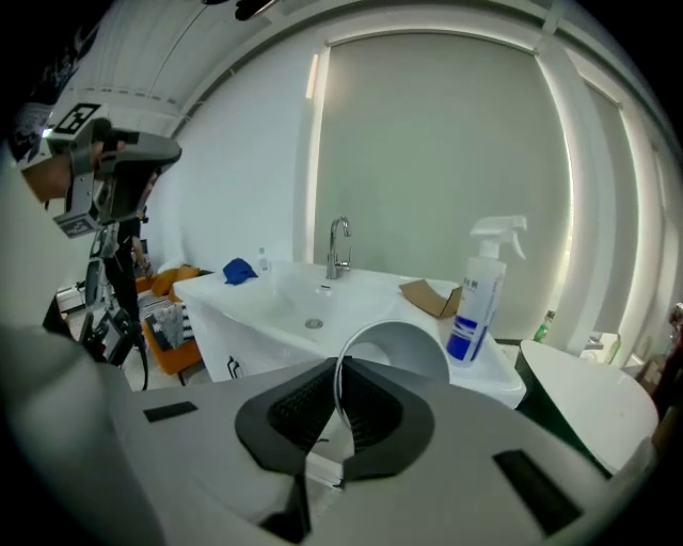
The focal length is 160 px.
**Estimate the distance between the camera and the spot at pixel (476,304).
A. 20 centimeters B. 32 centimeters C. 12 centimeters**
A

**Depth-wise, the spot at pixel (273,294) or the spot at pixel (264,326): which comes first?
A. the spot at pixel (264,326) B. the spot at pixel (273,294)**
A

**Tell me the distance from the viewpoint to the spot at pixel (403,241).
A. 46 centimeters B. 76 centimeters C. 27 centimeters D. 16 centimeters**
B

